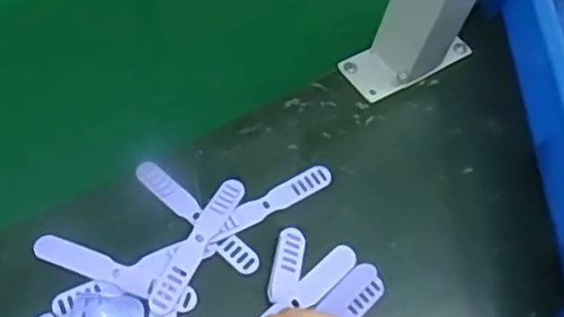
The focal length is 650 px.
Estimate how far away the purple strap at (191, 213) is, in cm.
38.5
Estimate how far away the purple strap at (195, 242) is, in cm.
37.2
